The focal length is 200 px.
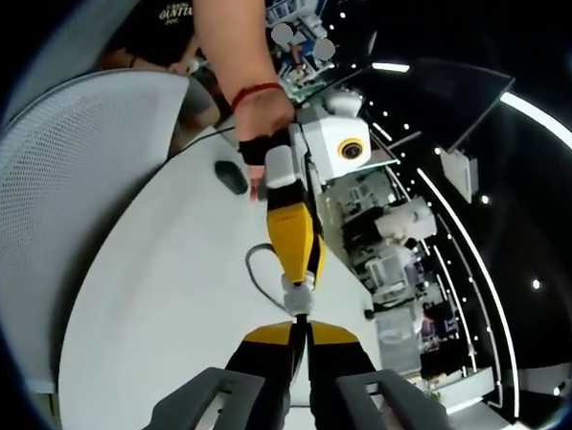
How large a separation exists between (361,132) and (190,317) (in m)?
0.317

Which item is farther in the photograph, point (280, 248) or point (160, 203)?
point (160, 203)

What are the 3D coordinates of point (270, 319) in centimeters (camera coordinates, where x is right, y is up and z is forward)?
(-3.3, -21.1, 37.3)

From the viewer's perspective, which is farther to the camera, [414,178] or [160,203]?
[414,178]

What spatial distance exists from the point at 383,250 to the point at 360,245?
497 millimetres

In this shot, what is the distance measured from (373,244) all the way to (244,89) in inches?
140.01

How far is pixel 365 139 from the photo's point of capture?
180mm

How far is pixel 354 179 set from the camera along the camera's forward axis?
4844mm

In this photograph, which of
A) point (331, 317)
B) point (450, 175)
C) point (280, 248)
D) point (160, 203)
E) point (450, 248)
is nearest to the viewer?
point (280, 248)

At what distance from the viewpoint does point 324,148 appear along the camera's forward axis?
18.6 cm

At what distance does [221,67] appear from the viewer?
19.9cm

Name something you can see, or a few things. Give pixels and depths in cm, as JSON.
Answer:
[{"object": "gland", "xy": [299, 298], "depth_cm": 11.4}]

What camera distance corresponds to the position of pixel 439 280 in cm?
375.9

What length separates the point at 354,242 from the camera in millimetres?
3503

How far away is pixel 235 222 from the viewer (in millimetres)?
426

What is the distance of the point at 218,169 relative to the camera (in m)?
0.436

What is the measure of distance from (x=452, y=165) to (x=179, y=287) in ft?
11.083

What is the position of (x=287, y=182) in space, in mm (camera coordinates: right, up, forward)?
(1, 22, 140)
